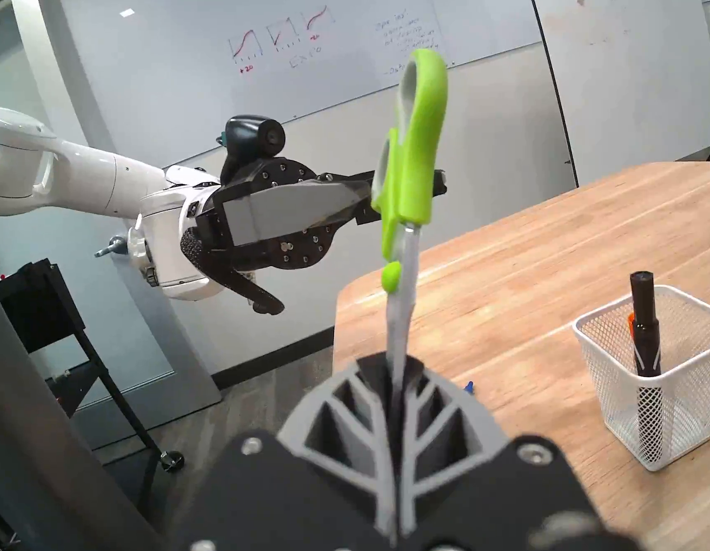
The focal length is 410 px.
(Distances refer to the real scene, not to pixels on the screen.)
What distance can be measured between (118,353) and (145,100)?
1.269 m

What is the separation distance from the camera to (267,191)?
0.206m

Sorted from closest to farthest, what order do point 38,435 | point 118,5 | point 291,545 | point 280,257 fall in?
point 291,545, point 280,257, point 38,435, point 118,5

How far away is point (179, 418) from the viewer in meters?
2.135

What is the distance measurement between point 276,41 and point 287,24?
9.7cm

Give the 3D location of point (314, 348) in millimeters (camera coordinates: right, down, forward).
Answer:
(-238, 414, 2322)

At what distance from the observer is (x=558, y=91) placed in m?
1.876

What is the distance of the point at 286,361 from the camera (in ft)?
7.608

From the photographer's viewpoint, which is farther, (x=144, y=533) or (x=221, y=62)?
(x=221, y=62)

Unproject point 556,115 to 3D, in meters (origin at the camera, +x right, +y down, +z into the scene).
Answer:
(1.138, -0.911, 2.114)

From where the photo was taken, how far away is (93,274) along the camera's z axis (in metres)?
1.939

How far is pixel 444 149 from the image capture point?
6.885ft

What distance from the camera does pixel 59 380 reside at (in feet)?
4.724

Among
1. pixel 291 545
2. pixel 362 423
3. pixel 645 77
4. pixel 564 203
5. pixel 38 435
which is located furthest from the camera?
pixel 645 77

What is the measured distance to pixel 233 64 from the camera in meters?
1.841

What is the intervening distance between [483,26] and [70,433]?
7.676ft

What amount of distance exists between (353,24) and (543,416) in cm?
202.5

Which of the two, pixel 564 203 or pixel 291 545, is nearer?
pixel 291 545

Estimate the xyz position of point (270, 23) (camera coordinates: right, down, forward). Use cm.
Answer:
(-41.5, -119.2, 180.7)

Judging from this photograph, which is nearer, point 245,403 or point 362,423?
point 362,423

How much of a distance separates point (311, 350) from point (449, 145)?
137.6cm

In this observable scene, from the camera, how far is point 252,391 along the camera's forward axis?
2.151 meters

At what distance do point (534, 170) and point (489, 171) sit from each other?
278mm
